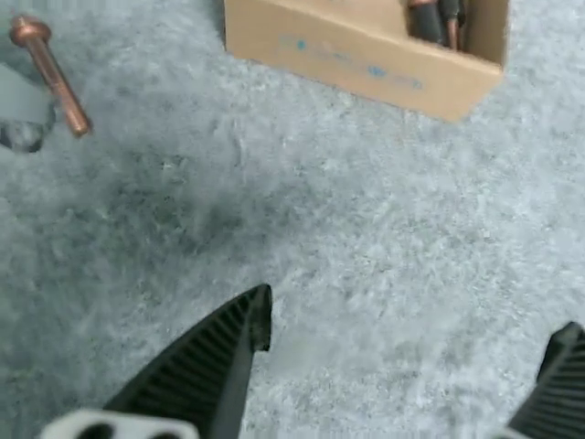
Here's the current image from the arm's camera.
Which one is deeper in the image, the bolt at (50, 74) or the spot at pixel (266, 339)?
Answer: The bolt at (50, 74).
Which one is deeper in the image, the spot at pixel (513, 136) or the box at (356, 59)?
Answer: The spot at pixel (513, 136).
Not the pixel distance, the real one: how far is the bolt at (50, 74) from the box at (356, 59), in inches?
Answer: Roughly 6.5 inches.
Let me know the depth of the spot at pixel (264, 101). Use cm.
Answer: Roughly 24.7 centimeters.
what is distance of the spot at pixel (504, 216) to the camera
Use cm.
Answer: Roughly 24.9 centimeters.
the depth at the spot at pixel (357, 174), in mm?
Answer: Roughly 242 millimeters.
